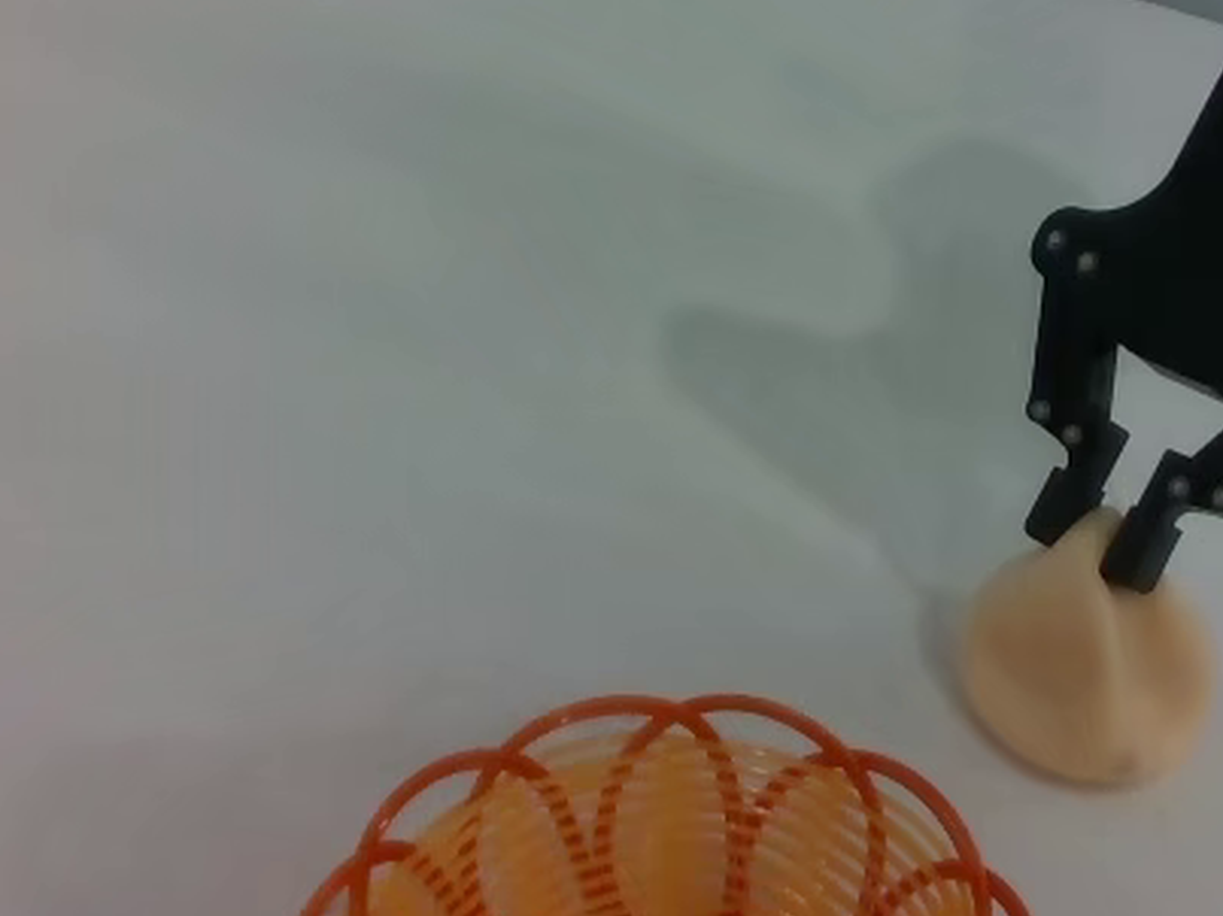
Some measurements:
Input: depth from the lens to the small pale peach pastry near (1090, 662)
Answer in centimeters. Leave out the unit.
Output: 43.8
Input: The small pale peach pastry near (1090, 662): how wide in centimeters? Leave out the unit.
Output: 5.9
